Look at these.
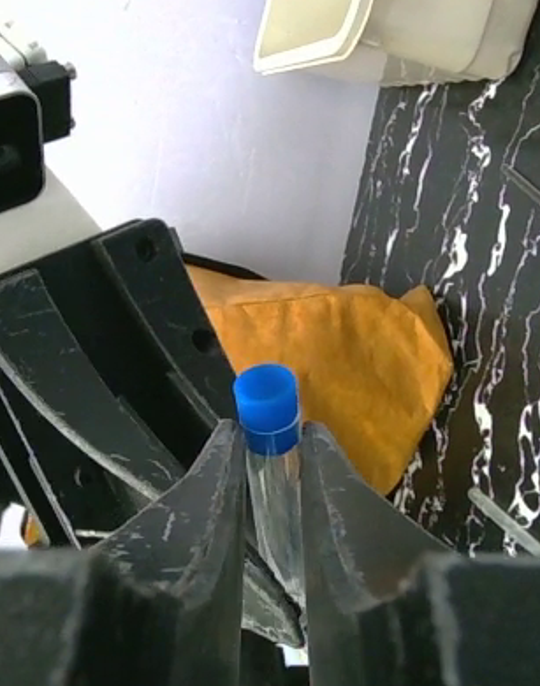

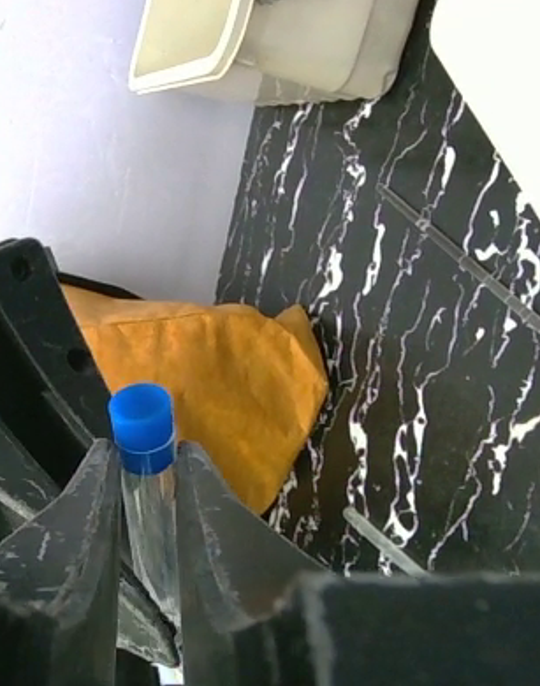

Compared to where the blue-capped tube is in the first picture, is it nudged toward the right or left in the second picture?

Left

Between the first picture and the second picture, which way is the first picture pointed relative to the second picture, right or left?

Left

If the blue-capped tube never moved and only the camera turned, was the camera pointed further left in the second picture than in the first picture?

No

